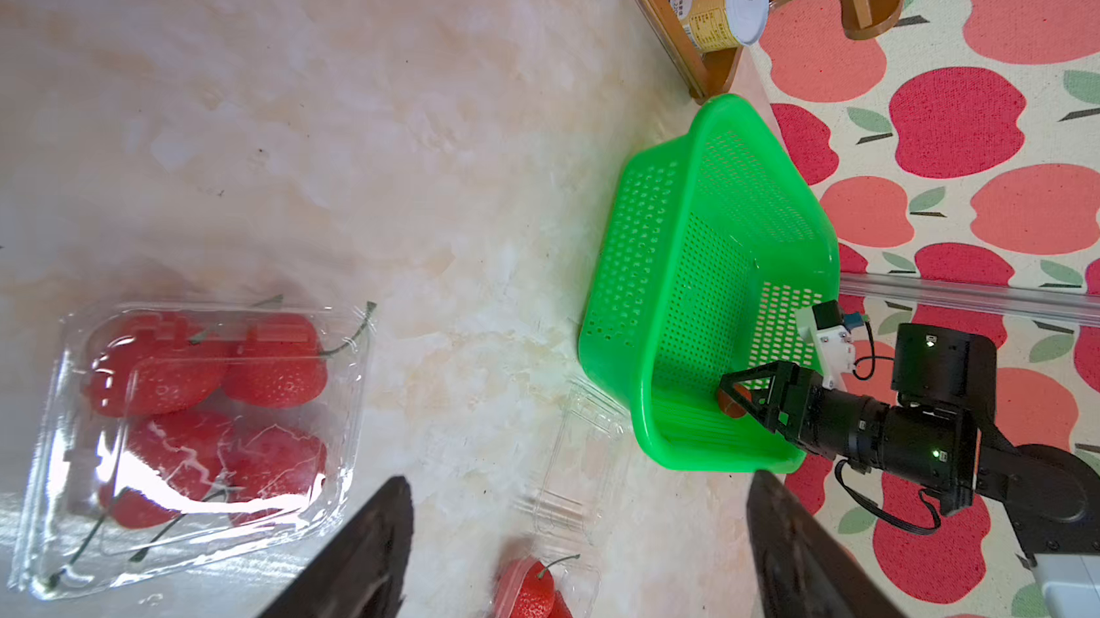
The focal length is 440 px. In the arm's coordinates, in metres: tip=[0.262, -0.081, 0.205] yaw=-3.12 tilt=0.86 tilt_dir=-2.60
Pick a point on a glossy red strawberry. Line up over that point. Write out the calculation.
Glossy red strawberry: at (278, 458)
Going straight down, the gripper lands at: (312, 327)
Error right in the picture ~ -0.025 m
Error up in the picture ~ -0.042 m
Picture right, in the arm's axes = (cos(yaw), sin(yaw)) = (cos(-3.12), sin(-3.12)) = (-1.000, -0.022)
Picture up, in the arm's axes = (-sin(yaw), cos(yaw)) = (0.022, -1.000)
Move = error right * picture right + error up * picture up = -0.025 * (-1.000, -0.022) + (-0.042) * (0.022, -1.000) = (0.024, 0.043) m
Goal = tip + move = (0.262, -0.081) + (0.024, 0.043) = (0.286, -0.038) m
Distance to move = sqrt(0.024**2 + 0.043**2) = 0.049 m
Already lined up (within 0.02 m)? 0.049 >= 0.02, so no
